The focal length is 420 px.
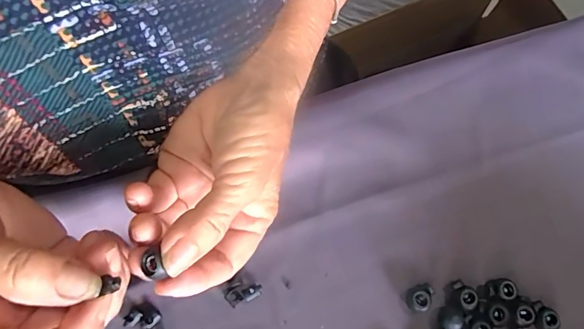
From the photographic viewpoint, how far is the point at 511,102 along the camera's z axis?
0.326 metres

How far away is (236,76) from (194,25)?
0.036m

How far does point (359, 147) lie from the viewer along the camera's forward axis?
301mm

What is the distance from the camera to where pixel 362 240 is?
0.942 ft

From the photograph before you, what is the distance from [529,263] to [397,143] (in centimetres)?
12.1

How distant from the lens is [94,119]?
235 millimetres

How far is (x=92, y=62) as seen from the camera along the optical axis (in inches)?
8.35

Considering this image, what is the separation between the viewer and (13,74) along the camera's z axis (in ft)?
0.643

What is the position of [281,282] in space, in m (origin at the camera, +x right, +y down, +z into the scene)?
(-0.006, 0.077, 0.277)

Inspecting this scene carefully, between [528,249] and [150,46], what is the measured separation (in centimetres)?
27.1

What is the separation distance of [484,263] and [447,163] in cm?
7.3

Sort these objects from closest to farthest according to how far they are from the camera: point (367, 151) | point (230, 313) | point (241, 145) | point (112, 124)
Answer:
point (241, 145) < point (112, 124) < point (230, 313) < point (367, 151)

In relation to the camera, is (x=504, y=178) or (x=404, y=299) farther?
(x=504, y=178)

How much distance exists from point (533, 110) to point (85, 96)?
0.313m

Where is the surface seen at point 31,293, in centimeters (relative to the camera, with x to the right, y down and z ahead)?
(-10.3, 5.1, 17.1)

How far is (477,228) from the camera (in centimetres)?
29.1

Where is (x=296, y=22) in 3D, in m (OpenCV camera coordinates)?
(0.003, -0.084, 0.251)

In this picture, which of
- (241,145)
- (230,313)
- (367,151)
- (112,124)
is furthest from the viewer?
(367,151)

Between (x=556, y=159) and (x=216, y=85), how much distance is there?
255 mm

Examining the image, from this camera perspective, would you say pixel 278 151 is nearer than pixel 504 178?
Yes

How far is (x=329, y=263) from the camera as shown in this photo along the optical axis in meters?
0.282

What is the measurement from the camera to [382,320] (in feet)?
0.888

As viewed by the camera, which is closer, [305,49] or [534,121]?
[305,49]
